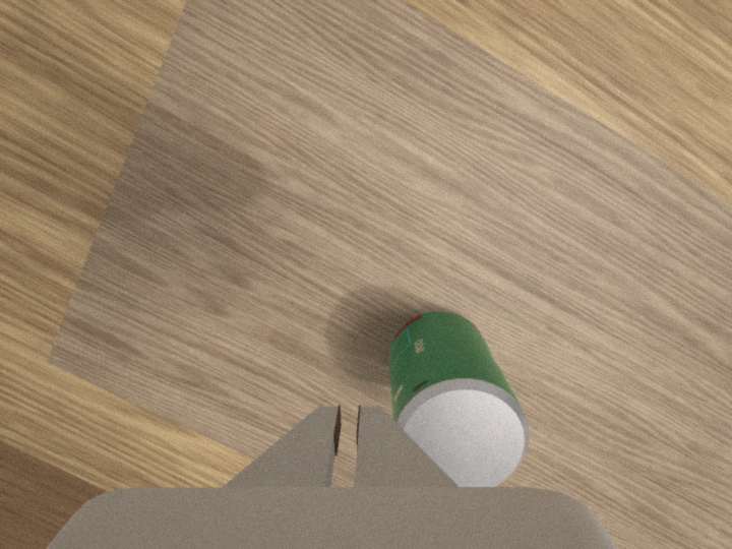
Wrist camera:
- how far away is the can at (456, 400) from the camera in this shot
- 9.4 in
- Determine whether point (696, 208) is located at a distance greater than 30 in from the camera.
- no
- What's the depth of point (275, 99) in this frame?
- 12.0 in
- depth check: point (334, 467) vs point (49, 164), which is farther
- point (334, 467)
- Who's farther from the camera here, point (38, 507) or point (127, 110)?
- point (38, 507)
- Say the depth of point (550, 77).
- 11.7 in
